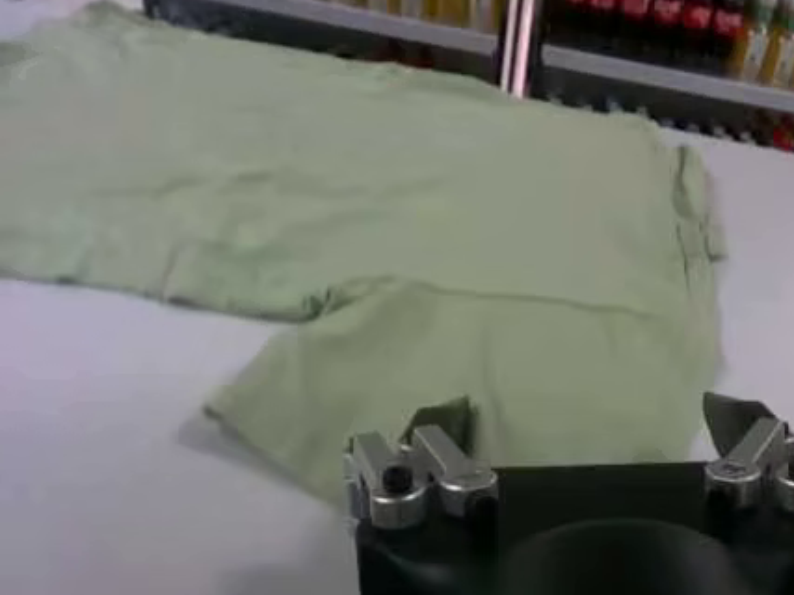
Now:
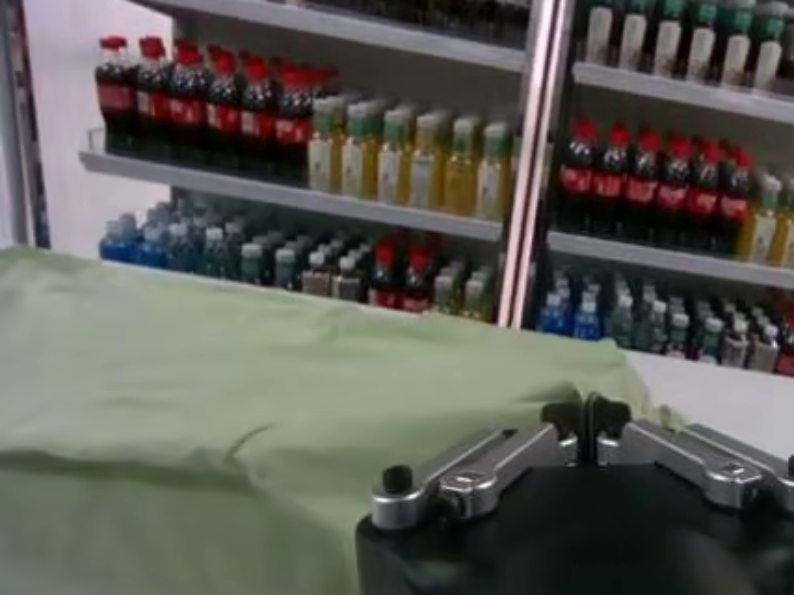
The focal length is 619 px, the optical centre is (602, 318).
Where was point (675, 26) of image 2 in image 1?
out of view
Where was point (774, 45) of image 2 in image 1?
out of view
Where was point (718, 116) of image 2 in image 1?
out of view
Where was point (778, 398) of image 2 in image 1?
[764, 162]
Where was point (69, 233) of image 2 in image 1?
hidden
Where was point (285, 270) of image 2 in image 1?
hidden
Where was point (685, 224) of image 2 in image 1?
[679, 39]
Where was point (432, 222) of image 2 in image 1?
[425, 33]
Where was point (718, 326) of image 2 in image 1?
hidden
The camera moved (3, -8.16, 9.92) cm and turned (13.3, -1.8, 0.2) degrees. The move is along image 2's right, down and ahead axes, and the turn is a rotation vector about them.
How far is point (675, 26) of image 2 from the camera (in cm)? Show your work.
Same point in image 1: out of view, so can't triangulate
Depth ≈ 130.2 cm
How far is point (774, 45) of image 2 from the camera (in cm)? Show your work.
Same point in image 1: out of view, so can't triangulate
Depth ≈ 131.6 cm
